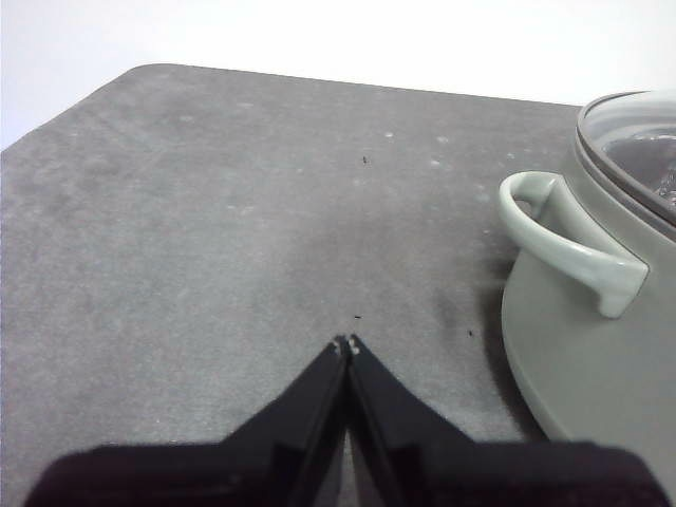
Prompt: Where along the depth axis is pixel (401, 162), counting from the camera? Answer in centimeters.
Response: Looks like 50.5 cm.

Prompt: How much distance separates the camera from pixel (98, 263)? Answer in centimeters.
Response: Pixel (98, 263) sits about 33.3 cm away.

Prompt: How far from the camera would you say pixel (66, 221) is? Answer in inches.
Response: The depth is 14.6 in.

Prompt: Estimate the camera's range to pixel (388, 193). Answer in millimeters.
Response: It's roughly 449 mm from the lens.

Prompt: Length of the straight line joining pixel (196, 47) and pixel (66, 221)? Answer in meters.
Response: Close to 0.431 m.

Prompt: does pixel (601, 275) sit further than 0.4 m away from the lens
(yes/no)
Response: No.

